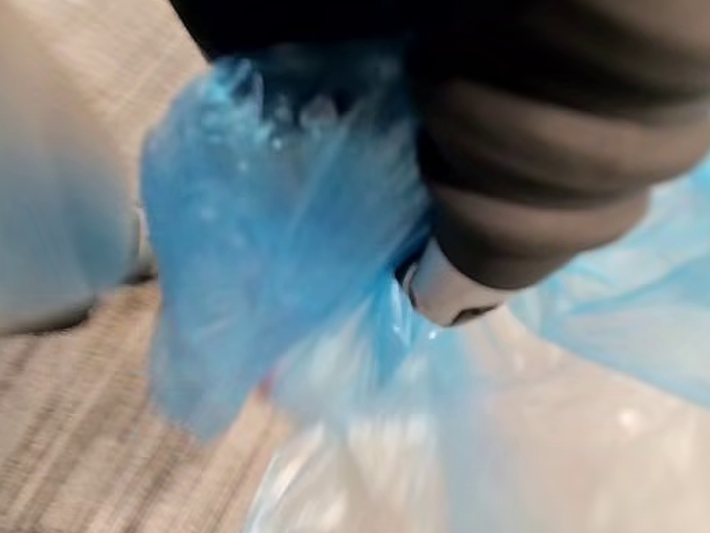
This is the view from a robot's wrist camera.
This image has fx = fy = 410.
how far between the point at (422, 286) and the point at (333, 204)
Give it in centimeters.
Approx. 2.6 centimetres

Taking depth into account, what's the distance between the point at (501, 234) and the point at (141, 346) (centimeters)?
Approx. 51.0 centimetres

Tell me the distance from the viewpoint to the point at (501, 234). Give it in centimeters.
Approx. 6.3 centimetres

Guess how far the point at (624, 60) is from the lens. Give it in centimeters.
Approx. 4.2 centimetres

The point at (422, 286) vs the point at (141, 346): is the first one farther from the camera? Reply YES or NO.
NO

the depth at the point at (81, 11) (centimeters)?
Approx. 48.3 centimetres

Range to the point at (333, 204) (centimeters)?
Approx. 8.8 centimetres

